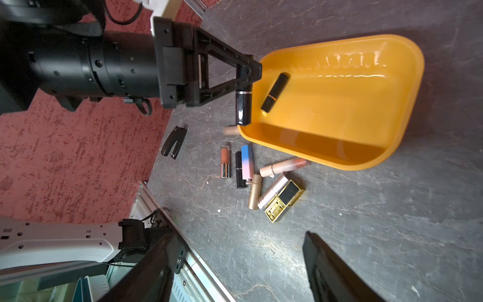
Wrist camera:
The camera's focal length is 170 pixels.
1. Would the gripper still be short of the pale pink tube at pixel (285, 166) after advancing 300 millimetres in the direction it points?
No
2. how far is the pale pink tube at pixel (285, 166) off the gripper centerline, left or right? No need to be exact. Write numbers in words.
Eighty-four millimetres right
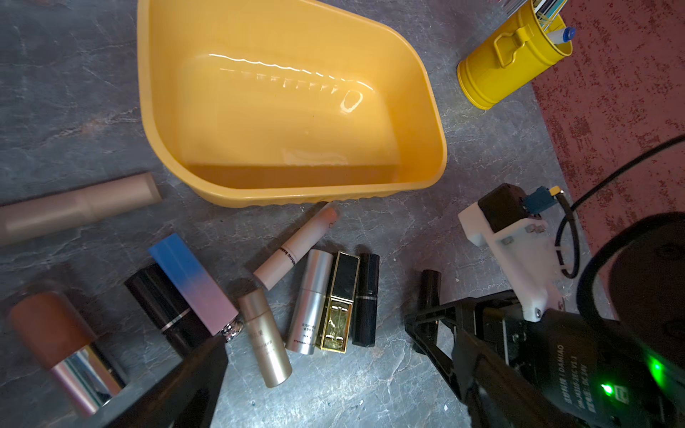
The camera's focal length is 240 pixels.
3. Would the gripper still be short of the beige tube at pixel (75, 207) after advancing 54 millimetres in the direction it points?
Yes
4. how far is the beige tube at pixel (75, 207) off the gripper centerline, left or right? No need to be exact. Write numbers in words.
One hundred sixty-three millimetres left
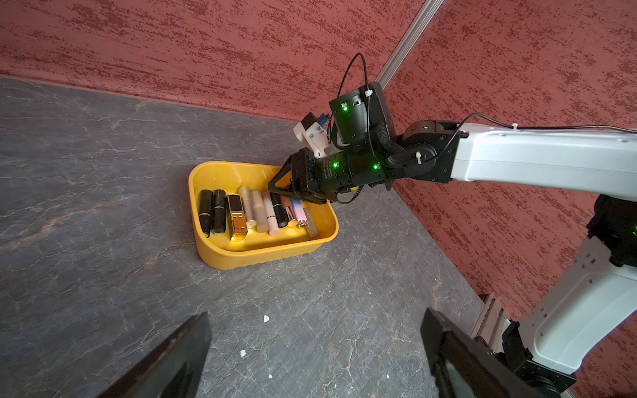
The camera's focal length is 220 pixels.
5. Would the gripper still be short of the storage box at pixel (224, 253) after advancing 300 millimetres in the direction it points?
No
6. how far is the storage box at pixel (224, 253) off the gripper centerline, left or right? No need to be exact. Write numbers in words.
One hundred fourteen millimetres left
